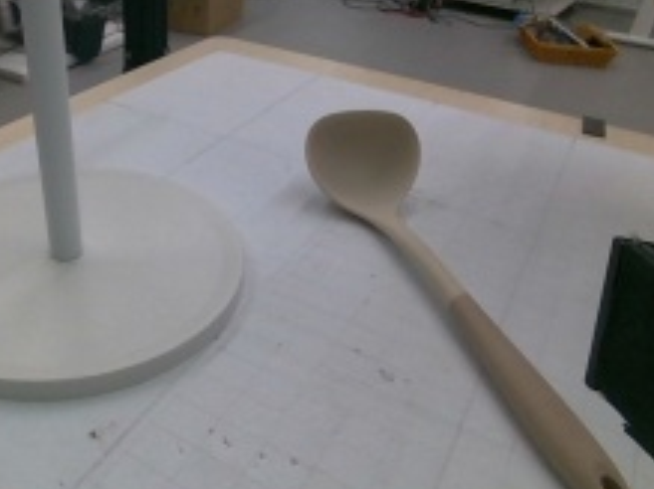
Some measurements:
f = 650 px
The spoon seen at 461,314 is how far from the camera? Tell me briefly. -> Around 372 millimetres.
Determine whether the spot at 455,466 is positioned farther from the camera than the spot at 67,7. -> No.
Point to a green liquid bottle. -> I can't answer that: there isn't a green liquid bottle in the photo.
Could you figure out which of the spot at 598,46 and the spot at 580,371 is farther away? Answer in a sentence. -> The spot at 598,46 is further away.
